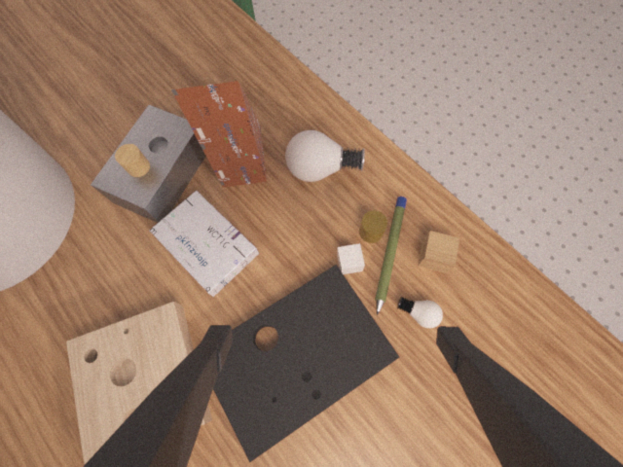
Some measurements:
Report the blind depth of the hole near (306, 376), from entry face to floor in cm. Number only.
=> 0.4
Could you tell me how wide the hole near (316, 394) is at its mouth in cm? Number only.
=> 0.8
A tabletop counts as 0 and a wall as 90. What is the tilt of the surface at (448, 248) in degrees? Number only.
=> 0
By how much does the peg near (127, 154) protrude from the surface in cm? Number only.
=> 2.5
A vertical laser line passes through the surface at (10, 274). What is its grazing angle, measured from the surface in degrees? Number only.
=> 4
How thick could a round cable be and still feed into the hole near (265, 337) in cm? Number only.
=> 2.5
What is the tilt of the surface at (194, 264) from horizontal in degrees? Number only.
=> 0
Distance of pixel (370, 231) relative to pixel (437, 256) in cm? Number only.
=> 7.1
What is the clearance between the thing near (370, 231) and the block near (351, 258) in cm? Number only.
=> 1.3
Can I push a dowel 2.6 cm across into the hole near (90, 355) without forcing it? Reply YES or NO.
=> NO.
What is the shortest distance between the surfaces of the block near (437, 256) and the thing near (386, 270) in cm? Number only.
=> 2.6
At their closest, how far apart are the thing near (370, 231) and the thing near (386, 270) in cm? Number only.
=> 0.6
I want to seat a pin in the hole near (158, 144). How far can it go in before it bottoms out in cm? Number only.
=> 0.8
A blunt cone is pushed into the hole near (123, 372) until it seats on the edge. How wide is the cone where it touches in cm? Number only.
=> 2.5
